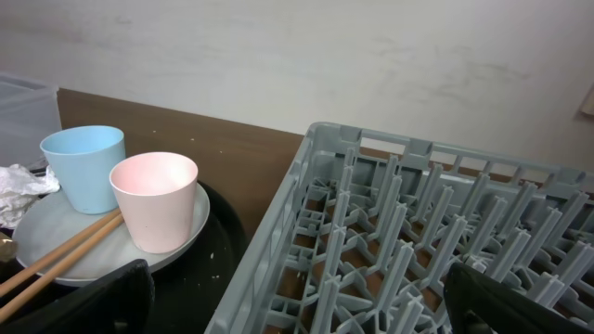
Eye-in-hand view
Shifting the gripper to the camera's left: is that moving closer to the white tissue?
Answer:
yes
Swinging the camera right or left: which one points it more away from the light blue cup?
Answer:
right
